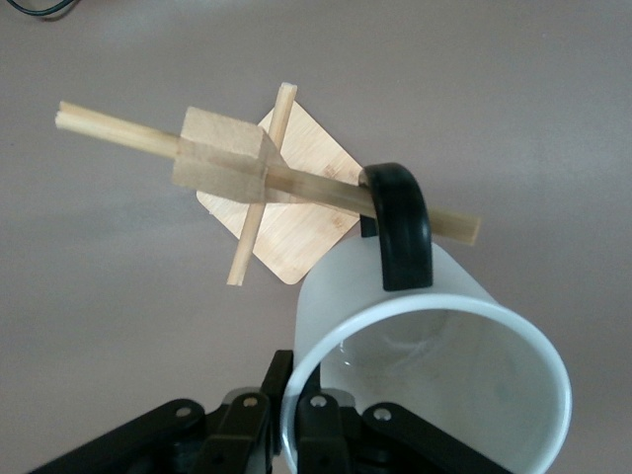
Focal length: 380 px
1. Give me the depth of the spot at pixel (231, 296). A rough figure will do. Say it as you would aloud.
forty-seven centimetres
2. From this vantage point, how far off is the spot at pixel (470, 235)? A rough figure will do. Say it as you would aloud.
thirteen centimetres
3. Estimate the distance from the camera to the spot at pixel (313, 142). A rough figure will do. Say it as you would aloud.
forty-four centimetres
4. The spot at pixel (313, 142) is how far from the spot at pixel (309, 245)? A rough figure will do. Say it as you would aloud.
twelve centimetres
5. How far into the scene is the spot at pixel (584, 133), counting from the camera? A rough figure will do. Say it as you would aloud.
forty-six centimetres
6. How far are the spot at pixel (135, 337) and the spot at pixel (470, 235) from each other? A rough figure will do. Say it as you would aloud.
forty-six centimetres
